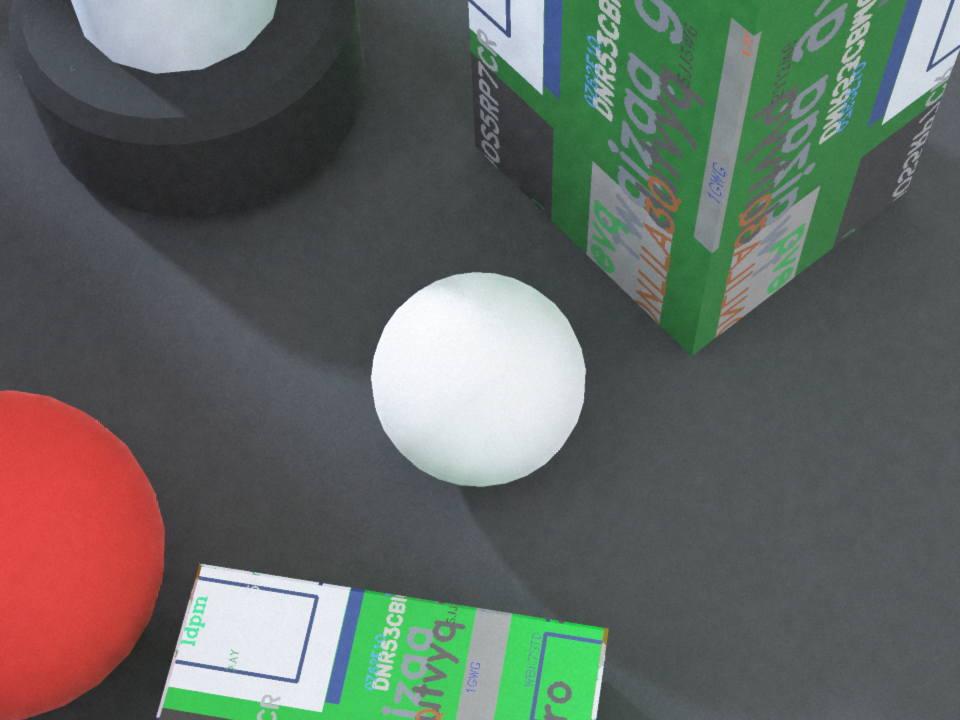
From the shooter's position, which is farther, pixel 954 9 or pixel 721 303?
pixel 721 303

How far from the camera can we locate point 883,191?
0.340 meters

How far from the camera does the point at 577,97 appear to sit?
303mm

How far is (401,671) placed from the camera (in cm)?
27.0

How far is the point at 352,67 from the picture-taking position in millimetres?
348

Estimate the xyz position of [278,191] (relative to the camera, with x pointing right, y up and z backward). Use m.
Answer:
(-0.046, 0.039, -0.350)

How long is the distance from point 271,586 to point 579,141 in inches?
4.33

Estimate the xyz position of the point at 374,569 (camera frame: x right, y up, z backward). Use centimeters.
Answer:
(-2.1, -4.3, -31.0)

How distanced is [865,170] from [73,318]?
176 millimetres

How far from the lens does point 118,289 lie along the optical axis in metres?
0.345

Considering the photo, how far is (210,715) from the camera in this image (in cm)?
26.7

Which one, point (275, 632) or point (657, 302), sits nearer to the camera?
point (275, 632)

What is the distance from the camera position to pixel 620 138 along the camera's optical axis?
298 mm

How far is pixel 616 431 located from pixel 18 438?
0.405 ft

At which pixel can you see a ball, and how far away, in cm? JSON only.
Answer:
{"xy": [478, 379], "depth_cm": 28.5}

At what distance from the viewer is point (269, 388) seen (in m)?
0.331

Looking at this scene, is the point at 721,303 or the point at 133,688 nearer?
the point at 133,688

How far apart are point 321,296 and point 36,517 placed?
10.0cm
